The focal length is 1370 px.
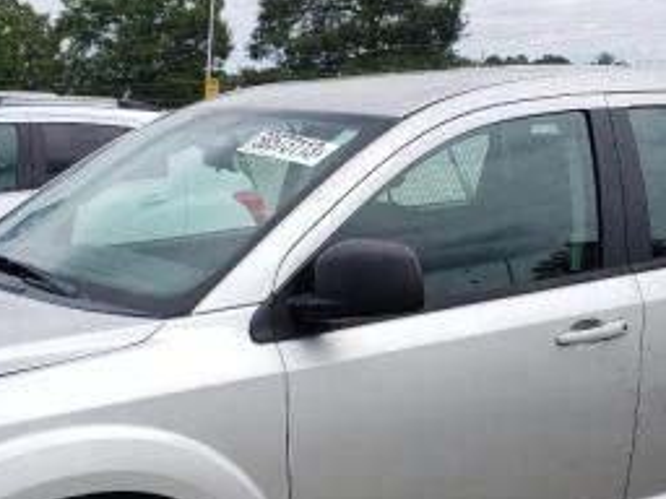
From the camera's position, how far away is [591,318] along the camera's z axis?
373 cm

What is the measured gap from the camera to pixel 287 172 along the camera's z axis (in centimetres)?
360

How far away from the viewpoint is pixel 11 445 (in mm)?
2829

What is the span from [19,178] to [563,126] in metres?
4.72

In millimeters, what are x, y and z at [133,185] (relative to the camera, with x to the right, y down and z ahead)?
(-577, -183, 3995)

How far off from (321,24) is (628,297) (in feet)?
194

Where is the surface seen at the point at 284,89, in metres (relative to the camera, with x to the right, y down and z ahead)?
(-0.15, -0.49, 4.32)

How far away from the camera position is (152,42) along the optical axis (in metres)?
67.7

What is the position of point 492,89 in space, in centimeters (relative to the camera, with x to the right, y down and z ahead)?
(44, -43, 386)

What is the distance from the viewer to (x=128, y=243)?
370 cm

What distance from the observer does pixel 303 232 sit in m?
3.37

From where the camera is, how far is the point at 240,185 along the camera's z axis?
3.69 metres

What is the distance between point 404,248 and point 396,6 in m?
60.8

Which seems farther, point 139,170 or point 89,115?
point 89,115

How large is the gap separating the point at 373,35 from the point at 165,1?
14132 millimetres

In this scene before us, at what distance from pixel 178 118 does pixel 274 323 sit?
133 cm

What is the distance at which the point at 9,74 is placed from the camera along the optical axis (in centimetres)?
6496

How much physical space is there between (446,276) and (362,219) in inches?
11.3

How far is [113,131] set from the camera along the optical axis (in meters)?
8.51
